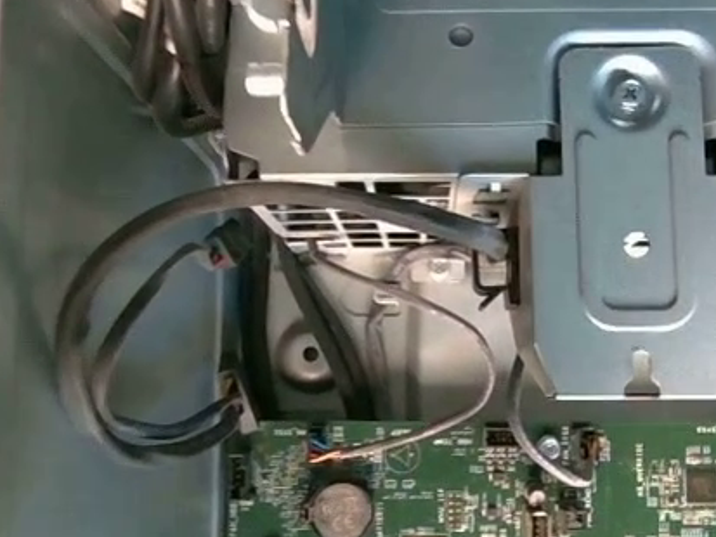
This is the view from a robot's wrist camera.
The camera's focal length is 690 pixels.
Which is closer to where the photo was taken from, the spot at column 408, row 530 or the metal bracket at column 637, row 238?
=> The closer one is the metal bracket at column 637, row 238.
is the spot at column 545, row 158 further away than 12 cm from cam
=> Yep
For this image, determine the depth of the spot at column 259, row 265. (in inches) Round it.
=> 10 in.
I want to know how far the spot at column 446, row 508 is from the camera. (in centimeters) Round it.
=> About 23 cm.
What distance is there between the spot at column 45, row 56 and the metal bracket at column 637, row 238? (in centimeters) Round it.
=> 13 cm or so.
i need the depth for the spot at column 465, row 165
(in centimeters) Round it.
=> Roughly 16 cm from the viewpoint.
